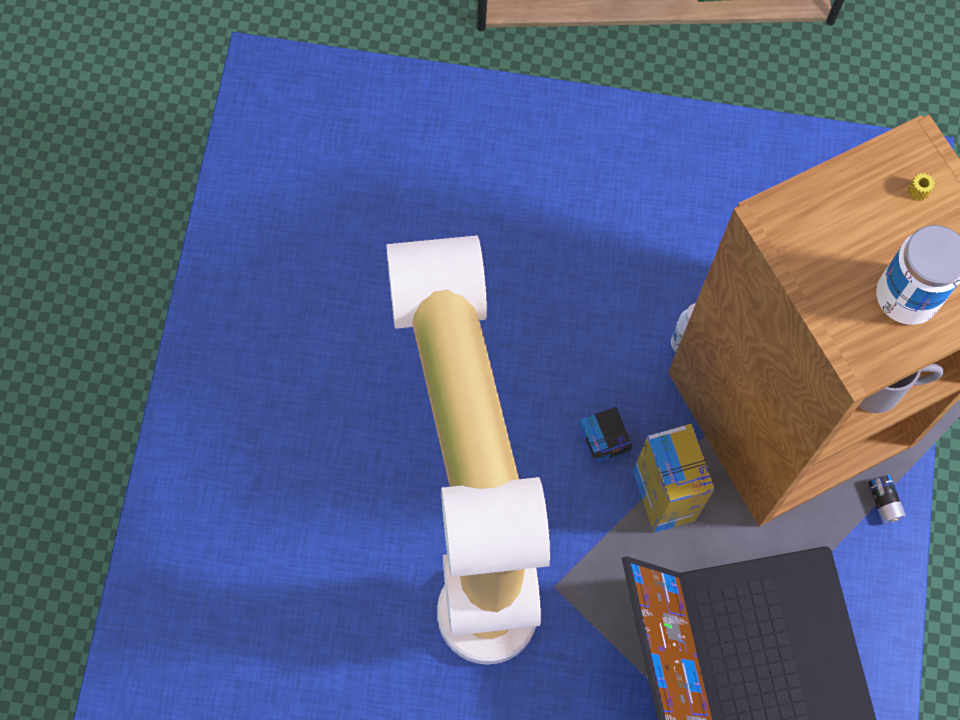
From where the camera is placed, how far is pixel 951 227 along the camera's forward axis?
1.872m

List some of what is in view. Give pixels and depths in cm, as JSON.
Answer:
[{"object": "battery", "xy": [886, 499], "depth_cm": 231.2}]

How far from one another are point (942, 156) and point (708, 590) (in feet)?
2.301

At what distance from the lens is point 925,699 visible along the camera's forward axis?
9.981 feet

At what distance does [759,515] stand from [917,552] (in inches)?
9.09

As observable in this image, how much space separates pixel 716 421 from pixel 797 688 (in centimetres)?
37.5

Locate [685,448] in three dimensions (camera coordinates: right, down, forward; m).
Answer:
(0.269, 0.116, 2.181)

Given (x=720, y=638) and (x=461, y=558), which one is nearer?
(x=461, y=558)

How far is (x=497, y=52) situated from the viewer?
11.388 ft

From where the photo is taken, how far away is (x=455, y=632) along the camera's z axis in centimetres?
209.4

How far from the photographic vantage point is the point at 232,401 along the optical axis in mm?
2369

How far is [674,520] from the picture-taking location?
2.280 m

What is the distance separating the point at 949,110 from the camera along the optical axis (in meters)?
3.453

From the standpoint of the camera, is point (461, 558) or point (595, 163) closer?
point (461, 558)

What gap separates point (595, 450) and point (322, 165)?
60.0 centimetres

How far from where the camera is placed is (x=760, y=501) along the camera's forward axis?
2.268 meters

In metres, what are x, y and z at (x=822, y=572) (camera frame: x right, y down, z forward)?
(0.472, 0.293, 2.295)

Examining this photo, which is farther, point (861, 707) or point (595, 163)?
point (595, 163)
